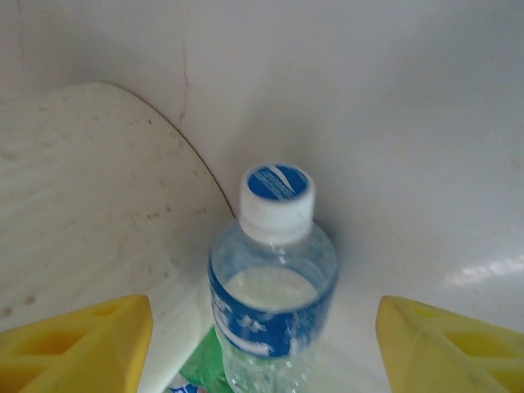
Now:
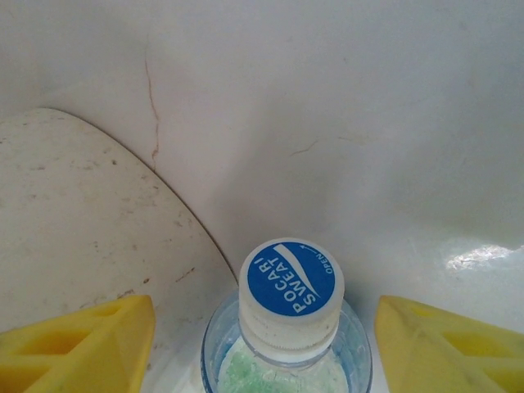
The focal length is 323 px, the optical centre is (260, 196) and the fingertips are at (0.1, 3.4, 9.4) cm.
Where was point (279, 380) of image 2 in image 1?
[267, 269]
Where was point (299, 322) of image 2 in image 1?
[280, 205]
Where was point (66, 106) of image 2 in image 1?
[115, 79]
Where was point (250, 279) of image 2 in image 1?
[250, 182]
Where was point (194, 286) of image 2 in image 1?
[203, 223]
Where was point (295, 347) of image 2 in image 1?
[279, 228]
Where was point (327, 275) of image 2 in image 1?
[303, 181]
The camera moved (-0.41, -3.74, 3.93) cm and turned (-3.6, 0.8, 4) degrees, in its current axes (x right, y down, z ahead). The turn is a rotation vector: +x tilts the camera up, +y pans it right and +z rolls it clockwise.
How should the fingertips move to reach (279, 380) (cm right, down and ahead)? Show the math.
Same point in image 1: (267, 269)
Lens distortion: small
With the camera's turn undone = (267, 269) rotated by (3.6, -0.8, -4) degrees = (267, 247)
Parallax in y = 247 - 380 = -133 px
Pixels from centre = 247 - 196 = 51 px
Depth = (focal length · move down - pixels from centre · move ahead) / parallax = (323 · (-3.74) - 51 · 3.93) / (-133) = (-1208.02 - 200.43) / (-133) = -1408.45 / (-133) = 10.6 cm
Right of the camera = (x - centre x) · depth / focal length = (279 - 260) · 10.6 / 323 = 0.6 cm
Down from the camera = (y - centre y) · depth / focal length = (380 - 196) · 10.6 / 323 = 6.0 cm
From the fingertips = (right, down, depth) - fingertips = (0.6, 6.0, 10.6) - (0.1, 3.4, 9.4) = (0.5, 2.6, 1.2) cm
Between the fingers? no
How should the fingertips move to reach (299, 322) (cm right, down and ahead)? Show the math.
Same point in image 1: (280, 205)
Lens distortion: small
With the camera's turn undone = (280, 205) rotated by (3.6, -0.8, -4) degrees = (275, 183)
Parallax in y = 183 - 322 = -139 px
Pixels from centre = 183 - 196 = -13 px
Depth = (focal length · move down - pixels from centre · move ahead) / parallax = (323 · (-3.74) - (-13) · 3.93) / (-139) = (-1208.02 - (-51.09)) / (-139) = -1156.93 / (-139) = 8.3 cm
Right of the camera = (x - centre x) · depth / focal length = (299 - 260) · 8.3 / 323 = 1.0 cm
Down from the camera = (y - centre y) · depth / focal length = (322 - 196) · 8.3 / 323 = 3.2 cm
From the fingertips = (right, down, depth) - fingertips = (1.0, 3.2, 8.3) - (0.1, 3.4, 9.4) = (0.9, -0.2, -1.1) cm
Between the fingers? yes
